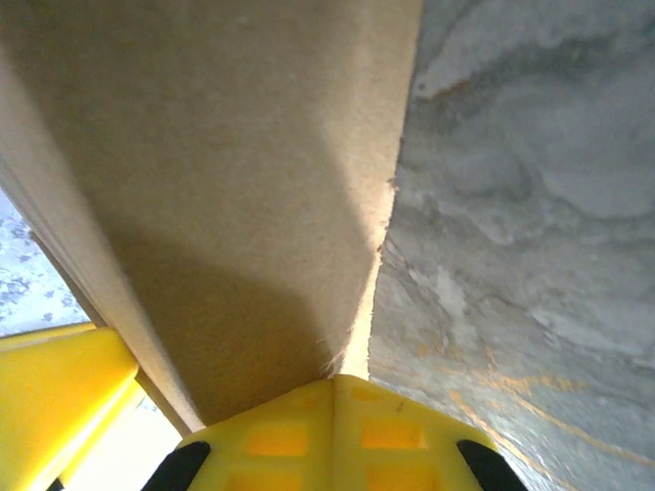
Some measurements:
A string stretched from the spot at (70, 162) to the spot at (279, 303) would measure 37 millimeters.
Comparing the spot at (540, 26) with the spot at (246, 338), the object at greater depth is the spot at (246, 338).
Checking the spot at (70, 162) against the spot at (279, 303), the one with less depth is the spot at (70, 162).
